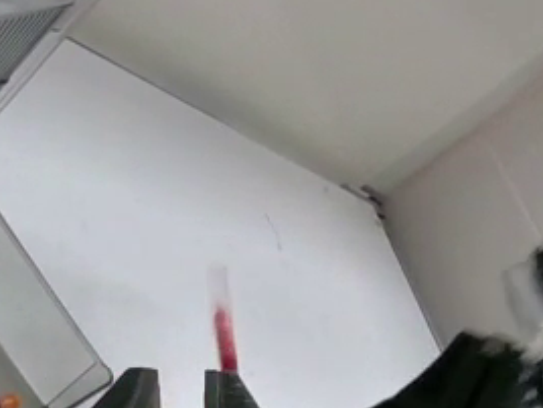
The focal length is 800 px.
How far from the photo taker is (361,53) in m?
0.844

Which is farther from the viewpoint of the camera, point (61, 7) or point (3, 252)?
point (3, 252)

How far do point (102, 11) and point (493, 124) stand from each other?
1.718 ft

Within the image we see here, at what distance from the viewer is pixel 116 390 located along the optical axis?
12.5cm

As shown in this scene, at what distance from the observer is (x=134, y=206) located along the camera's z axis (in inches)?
23.37

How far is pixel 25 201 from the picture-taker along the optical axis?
1.628 feet

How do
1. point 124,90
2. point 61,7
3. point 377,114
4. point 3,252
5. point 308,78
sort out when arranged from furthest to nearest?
1. point 377,114
2. point 308,78
3. point 124,90
4. point 3,252
5. point 61,7

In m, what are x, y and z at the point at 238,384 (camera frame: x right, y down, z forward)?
(-0.006, 0.030, 0.130)

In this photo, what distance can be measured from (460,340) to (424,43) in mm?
586

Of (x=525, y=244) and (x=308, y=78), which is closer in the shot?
(x=308, y=78)

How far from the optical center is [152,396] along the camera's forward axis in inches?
5.23

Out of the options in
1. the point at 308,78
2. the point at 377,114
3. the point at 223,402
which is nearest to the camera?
the point at 223,402

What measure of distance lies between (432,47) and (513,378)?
24.18 inches

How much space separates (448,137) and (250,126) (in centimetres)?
27.2

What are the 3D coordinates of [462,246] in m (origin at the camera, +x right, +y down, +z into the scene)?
(0.233, 0.054, 0.994)

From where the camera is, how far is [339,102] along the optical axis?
0.894 m

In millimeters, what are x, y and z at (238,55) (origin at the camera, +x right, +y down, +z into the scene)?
(-34, -142, 792)

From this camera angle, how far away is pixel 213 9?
73.8 centimetres

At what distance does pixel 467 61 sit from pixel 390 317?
293 millimetres

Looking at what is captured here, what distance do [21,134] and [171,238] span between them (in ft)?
0.449

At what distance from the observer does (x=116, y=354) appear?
1.555 feet

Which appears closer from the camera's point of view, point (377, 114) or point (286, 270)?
point (286, 270)

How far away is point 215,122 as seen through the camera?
0.806 meters
